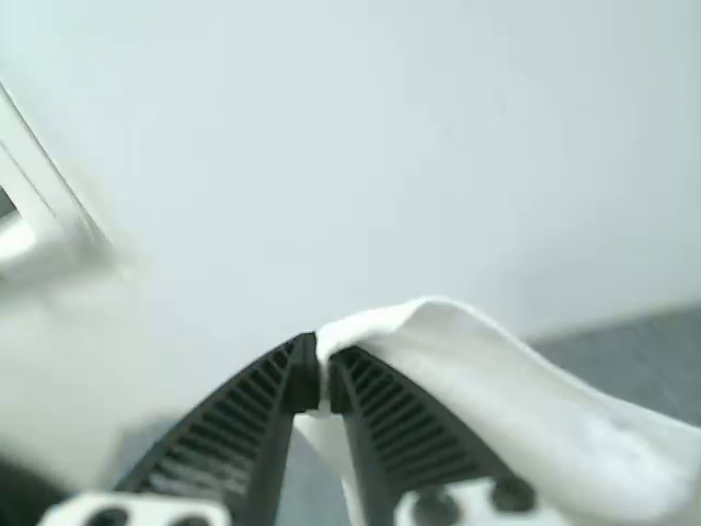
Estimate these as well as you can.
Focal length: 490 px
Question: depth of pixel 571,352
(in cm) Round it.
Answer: 50 cm

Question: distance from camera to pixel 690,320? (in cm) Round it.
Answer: 48 cm

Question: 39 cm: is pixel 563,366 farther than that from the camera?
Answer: yes

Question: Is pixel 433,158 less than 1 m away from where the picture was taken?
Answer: yes

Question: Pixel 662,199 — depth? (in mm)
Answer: 441 mm

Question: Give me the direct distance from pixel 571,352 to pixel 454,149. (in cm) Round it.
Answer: 24 cm

